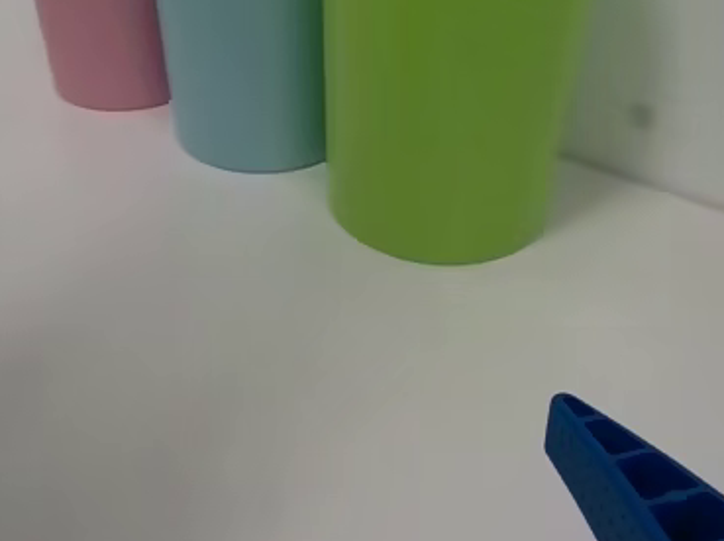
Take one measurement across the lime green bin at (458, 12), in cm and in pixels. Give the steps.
True span ≈ 14.4 cm
Opposite edges: (326, 50), (579, 50)
Apparent span = 579 - 326 = 253 px
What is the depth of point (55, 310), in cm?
47.4
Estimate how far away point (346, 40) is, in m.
0.44
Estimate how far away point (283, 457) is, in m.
0.38
